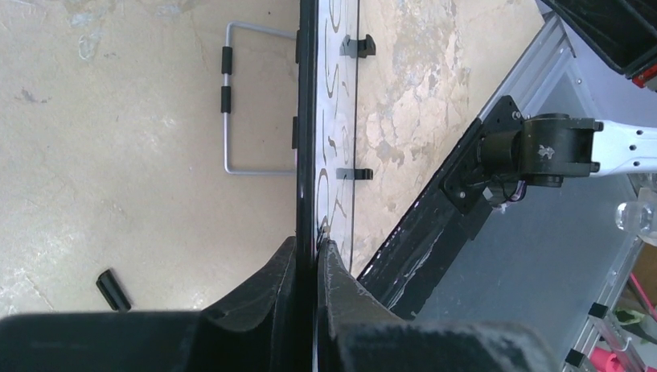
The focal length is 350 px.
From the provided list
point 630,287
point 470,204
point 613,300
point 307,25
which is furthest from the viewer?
point 630,287

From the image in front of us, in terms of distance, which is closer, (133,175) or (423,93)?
(133,175)

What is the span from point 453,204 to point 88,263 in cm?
44.8

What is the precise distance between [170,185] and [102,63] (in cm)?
12.1

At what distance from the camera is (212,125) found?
13.67 inches

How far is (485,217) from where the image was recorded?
0.538 meters

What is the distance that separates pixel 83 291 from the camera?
0.996ft

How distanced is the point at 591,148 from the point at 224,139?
0.407 meters

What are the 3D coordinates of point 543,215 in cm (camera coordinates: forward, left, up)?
(61.0, -38.3, -5.2)

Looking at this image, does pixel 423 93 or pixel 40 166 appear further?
pixel 423 93

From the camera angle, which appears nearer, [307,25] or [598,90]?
[307,25]

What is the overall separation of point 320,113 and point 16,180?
0.298m

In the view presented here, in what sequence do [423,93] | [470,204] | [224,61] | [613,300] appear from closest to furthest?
[224,61], [423,93], [470,204], [613,300]

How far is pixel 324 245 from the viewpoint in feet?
0.422

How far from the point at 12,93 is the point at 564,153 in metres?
0.540

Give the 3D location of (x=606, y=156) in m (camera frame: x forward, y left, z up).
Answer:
(0.385, -0.314, 0.033)

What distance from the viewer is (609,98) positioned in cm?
65.4

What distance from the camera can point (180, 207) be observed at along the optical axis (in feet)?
1.107

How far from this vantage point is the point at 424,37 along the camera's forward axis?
470mm

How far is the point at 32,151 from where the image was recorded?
0.282 m

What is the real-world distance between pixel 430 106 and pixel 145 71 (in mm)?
353

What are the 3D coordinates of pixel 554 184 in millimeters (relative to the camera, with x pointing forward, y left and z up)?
(413, -273, 1)

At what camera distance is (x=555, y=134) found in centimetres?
39.6
